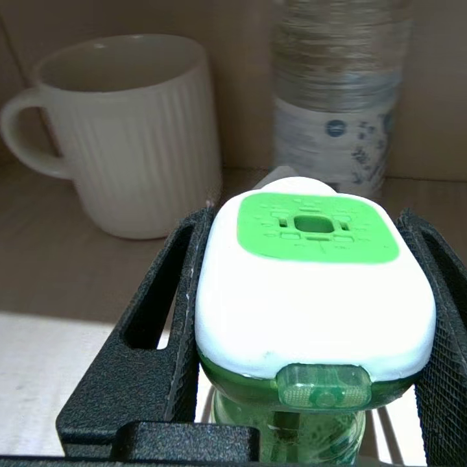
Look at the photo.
<question>How wide is the ribbed white mug at <122, 93> from the gripper's point of view? Answer in cm.</question>
<answer>~11.7 centimetres</answer>
